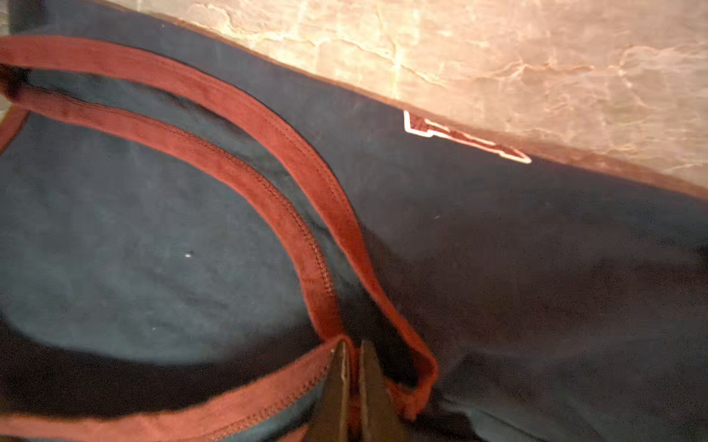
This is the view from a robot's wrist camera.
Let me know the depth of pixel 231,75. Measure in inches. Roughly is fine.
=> That's 6 inches.
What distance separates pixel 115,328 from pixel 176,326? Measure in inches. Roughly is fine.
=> roughly 1 inch
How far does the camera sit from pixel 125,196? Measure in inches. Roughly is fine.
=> Its depth is about 5 inches.
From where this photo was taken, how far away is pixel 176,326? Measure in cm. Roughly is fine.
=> Estimated at 11 centimetres.
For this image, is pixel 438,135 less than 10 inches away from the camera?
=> Yes.
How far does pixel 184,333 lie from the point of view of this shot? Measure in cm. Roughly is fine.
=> Looks like 11 centimetres.
